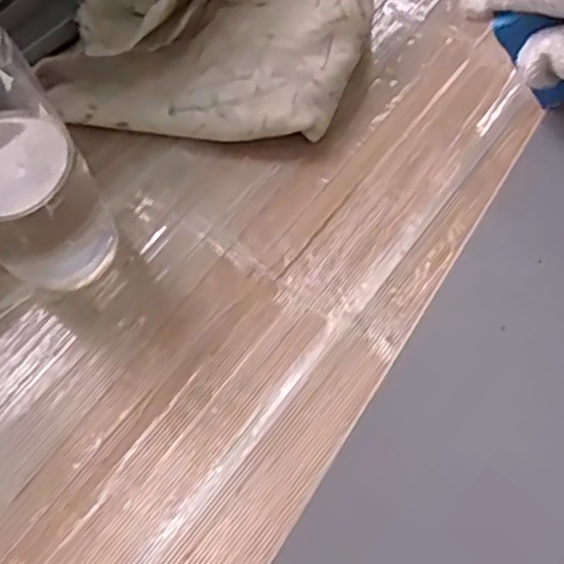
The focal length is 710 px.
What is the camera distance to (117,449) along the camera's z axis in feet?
1.038

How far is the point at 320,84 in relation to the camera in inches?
14.17

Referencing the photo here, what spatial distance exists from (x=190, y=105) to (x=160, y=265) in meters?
0.086

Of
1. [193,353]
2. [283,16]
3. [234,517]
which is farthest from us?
[283,16]

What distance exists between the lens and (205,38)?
385 millimetres

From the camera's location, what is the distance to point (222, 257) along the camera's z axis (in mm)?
350

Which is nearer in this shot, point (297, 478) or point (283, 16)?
point (297, 478)

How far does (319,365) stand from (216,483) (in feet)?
0.218

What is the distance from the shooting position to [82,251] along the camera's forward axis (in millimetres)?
356

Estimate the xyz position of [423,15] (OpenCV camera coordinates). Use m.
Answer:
(0.084, -0.158, 0.405)

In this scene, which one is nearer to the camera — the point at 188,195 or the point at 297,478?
the point at 297,478

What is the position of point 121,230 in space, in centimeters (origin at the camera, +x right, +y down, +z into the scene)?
(-8.0, -2.6, 35.9)

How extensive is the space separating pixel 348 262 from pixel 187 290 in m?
0.079

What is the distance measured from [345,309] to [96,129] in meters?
0.163

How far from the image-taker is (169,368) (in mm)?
329

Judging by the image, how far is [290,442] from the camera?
0.311 m

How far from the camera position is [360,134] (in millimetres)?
376

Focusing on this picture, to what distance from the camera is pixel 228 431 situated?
31.5 cm

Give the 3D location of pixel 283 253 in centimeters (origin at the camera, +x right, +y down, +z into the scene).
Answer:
(0.1, -1.5, 34.9)

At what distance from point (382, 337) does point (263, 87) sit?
0.142 m

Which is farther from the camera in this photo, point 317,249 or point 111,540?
point 317,249

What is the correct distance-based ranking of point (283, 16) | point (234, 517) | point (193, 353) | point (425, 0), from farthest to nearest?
point (425, 0) → point (283, 16) → point (193, 353) → point (234, 517)
